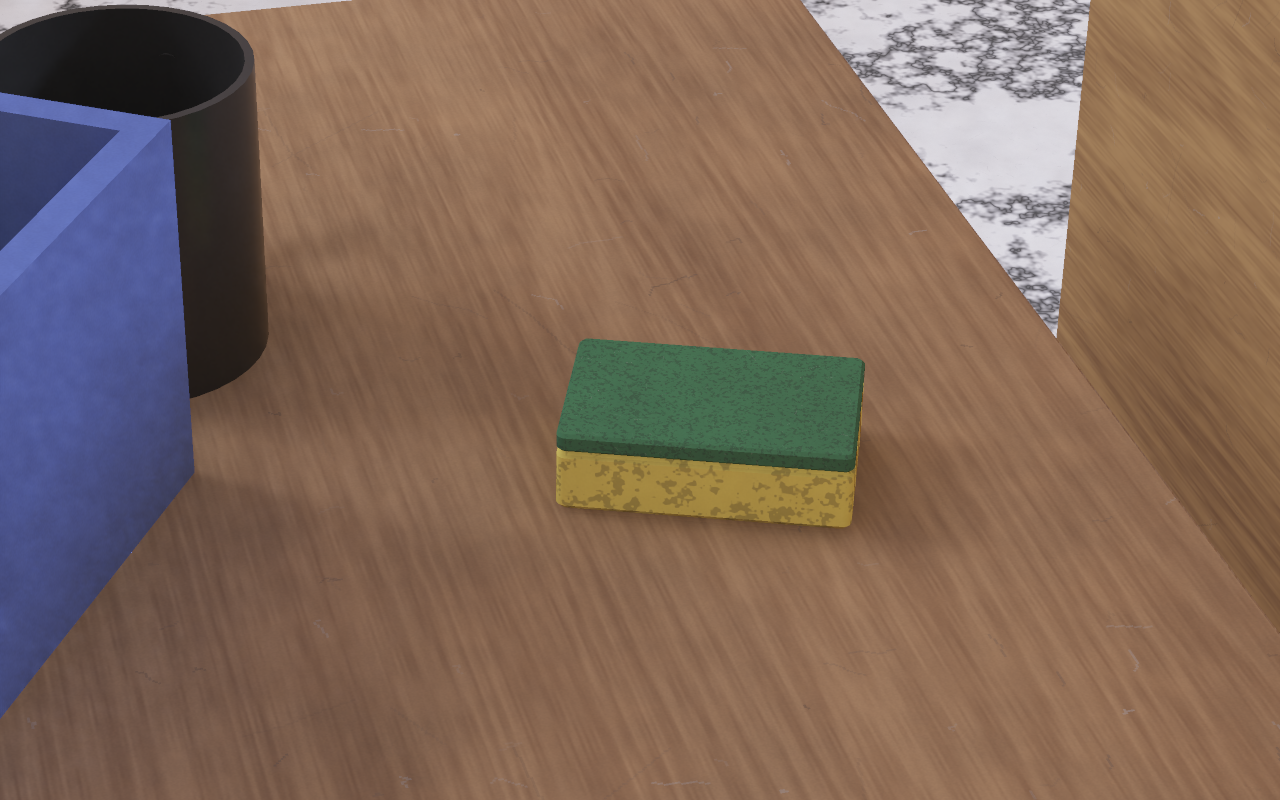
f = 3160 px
[request] Which is nearer in depth, the point at (1198, 424) or the sponge @ (711, 433)? Format: JSON
[reply] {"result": "sponge @ (711, 433)"}
[request] From this vantage point, how far off is the point at (266, 175) in millimetres? Roughly is fine. Format: JSON
[reply] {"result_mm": 1129}
[request] Compute the norm of the vector from the point at (638, 337) to the sponge @ (711, 433). Give it in millimetres. Roughly is fine. Format: JSON
[reply] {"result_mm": 106}
[request] For this image, determine the depth of the point at (196, 380). Give it in millimetres. Roughly is fine. Format: JSON
[reply] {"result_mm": 998}
[request] What's the range from the camera to the point at (84, 311) in millimetres? Roughly is fine. Format: JSON
[reply] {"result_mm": 867}
